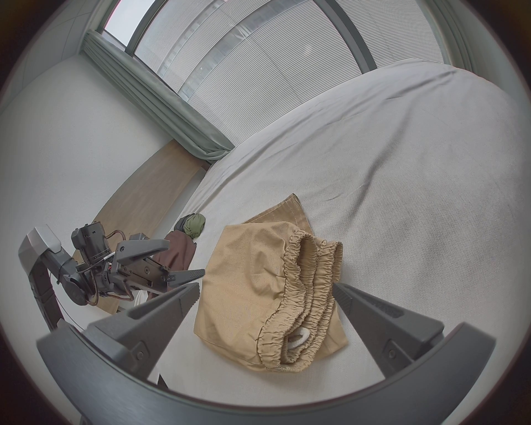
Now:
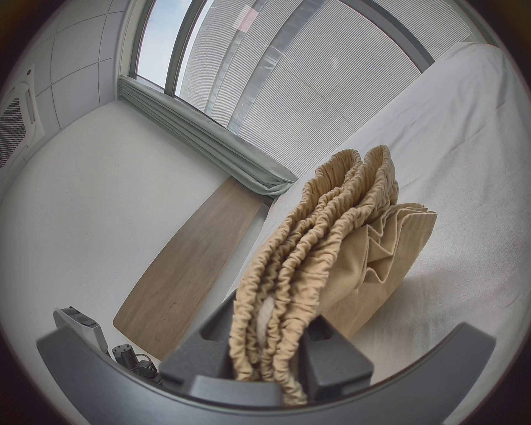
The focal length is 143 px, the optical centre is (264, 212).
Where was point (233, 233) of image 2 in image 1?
[170, 191]
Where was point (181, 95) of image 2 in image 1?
[140, 55]
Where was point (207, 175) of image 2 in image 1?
[151, 135]
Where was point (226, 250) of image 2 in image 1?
[164, 205]
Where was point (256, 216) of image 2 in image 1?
[193, 178]
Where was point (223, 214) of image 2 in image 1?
[163, 173]
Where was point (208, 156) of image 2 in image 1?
[155, 118]
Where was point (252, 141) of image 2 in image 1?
[198, 108]
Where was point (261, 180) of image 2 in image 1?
[201, 145]
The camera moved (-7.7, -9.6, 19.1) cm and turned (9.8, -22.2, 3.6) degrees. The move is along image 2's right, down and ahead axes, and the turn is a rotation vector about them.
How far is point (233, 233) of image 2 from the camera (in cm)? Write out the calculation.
In image 1: (170, 191)
Lens distortion: too large to triangulate
Depth by eye: about 104.3 cm
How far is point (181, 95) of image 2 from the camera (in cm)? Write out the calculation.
In image 1: (140, 55)
Lens distortion: too large to triangulate
Depth by eye: about 107.8 cm
